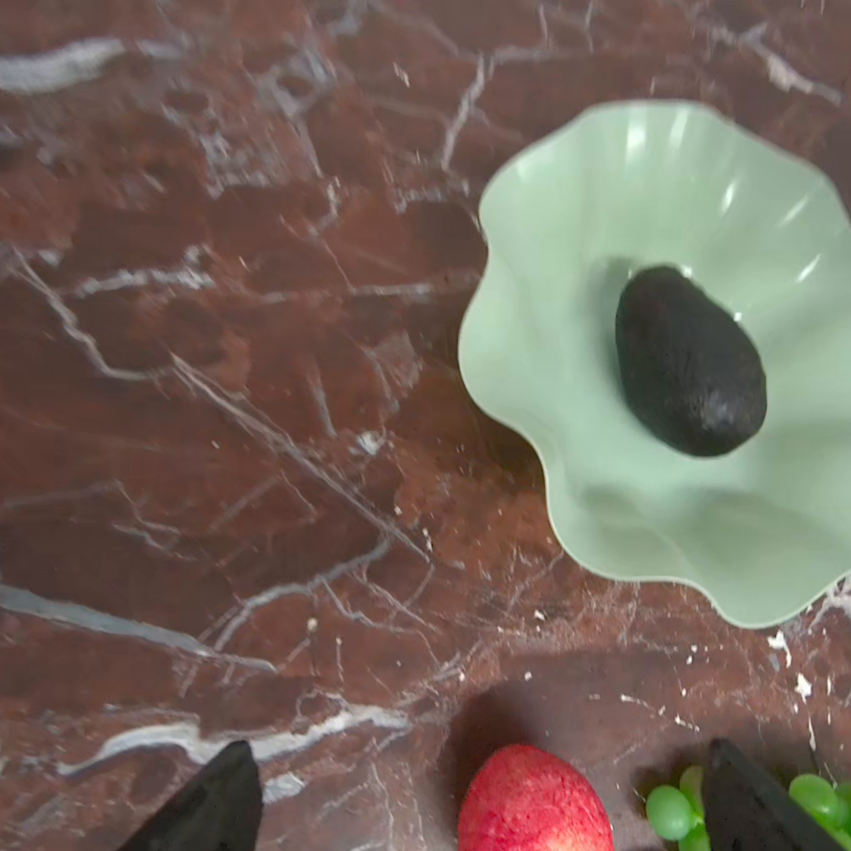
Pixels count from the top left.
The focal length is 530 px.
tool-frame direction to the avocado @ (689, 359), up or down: Up.
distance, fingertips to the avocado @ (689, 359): 20.0cm.
